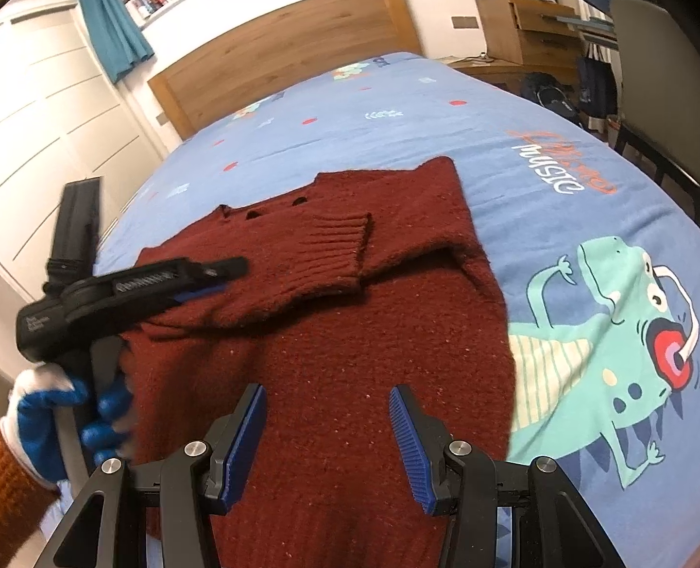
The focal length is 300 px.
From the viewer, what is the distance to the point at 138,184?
1.430 metres

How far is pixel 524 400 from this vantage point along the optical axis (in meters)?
0.166

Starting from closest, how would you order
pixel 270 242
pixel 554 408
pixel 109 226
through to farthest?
pixel 554 408
pixel 270 242
pixel 109 226

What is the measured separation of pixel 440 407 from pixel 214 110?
2015 mm

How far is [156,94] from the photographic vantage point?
1341 mm

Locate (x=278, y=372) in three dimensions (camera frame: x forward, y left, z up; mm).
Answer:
(224, 57, -70)

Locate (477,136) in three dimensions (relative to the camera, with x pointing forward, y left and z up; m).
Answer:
(0.426, -0.218, 0.254)

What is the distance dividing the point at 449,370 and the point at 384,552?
5.02 inches

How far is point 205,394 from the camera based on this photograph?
9.14 inches

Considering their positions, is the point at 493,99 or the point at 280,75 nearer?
the point at 493,99

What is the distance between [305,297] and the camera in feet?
0.800

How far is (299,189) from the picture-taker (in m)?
0.422

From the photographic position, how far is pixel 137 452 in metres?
0.209

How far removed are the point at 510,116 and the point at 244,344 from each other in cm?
62.1

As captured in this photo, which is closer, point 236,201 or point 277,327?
point 277,327

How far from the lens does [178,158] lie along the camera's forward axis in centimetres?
112.5

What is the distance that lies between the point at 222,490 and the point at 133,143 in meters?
2.156

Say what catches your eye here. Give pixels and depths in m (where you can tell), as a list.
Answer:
- green dinosaur (619,348)
- bed (555,232): 0.246 m
- wooden headboard (279,62): 1.361 m
- dark red sweater (337,358): 0.219 m
- grey chair (667,76)
